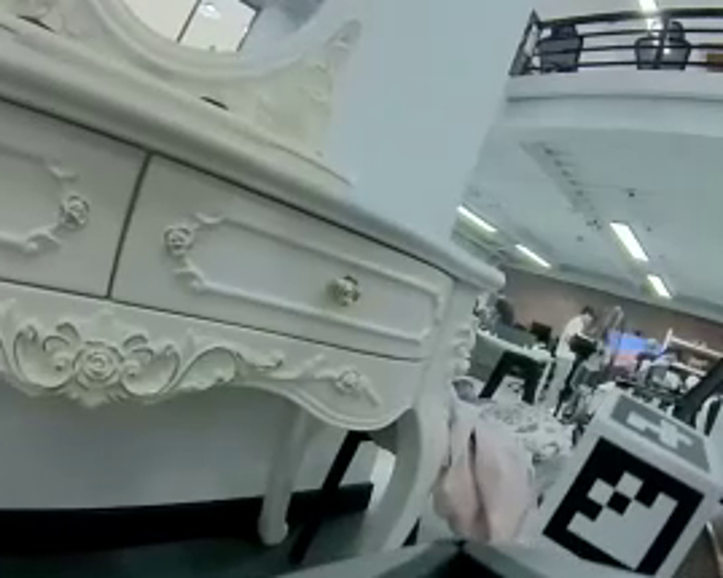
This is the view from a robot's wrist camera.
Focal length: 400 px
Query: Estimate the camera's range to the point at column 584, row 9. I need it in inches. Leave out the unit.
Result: 159.9
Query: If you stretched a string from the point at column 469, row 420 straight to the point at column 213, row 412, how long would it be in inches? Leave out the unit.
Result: 21.0
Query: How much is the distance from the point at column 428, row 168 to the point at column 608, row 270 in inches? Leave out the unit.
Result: 211.6
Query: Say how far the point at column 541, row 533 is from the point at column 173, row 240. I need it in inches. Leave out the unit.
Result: 13.2
